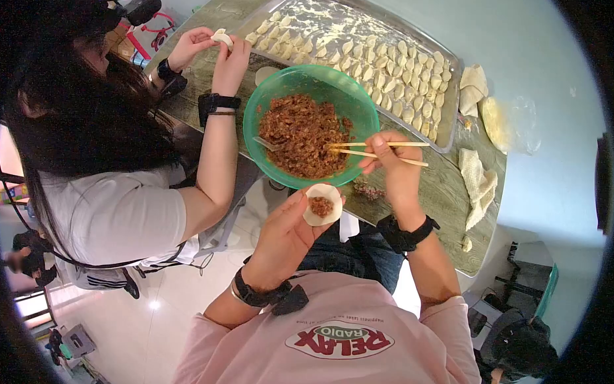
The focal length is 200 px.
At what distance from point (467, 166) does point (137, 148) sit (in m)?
0.890

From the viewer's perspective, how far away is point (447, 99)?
430 mm

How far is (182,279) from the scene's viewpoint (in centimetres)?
101.5

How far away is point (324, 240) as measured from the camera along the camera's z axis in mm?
567

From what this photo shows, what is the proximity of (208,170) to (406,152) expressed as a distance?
1.093 feet

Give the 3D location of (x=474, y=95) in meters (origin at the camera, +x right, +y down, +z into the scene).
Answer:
(0.473, -0.262, 0.371)

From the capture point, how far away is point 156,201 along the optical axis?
0.238 metres

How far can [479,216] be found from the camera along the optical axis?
1.386 feet

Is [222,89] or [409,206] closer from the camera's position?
[409,206]

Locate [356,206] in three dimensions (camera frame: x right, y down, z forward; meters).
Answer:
(0.099, 0.030, 0.402)

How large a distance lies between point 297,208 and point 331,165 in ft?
0.488

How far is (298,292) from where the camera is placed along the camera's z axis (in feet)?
0.867

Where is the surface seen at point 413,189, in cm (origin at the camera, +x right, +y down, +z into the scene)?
(14.4, -0.2, 24.7)

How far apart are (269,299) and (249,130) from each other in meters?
0.270

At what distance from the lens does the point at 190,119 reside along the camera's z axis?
1.274 feet

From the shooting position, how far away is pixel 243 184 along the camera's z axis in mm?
575

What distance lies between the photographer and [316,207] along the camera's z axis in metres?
0.278

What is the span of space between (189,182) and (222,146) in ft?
0.793

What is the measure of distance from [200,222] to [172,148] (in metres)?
0.277
